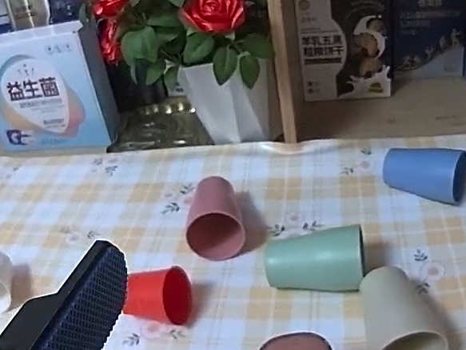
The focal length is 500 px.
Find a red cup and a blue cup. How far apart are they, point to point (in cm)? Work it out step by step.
Red cup: at (158, 293), depth ≈ 46.5 cm
Blue cup: at (426, 175), depth ≈ 62.3 cm
Gap across the image ≈ 32.3 cm
Depth gap = 62.3 - 46.5 = 15.8 cm
Total distance = √(gap across the image² + depth gap²) = √(32.3² + 15.8²) = 36.0 cm
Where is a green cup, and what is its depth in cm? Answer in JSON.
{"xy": [316, 259], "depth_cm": 50.1}
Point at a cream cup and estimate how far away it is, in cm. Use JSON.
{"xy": [404, 325], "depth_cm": 40.0}
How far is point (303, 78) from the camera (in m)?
0.946
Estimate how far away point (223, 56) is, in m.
0.648
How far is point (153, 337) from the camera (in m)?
0.480
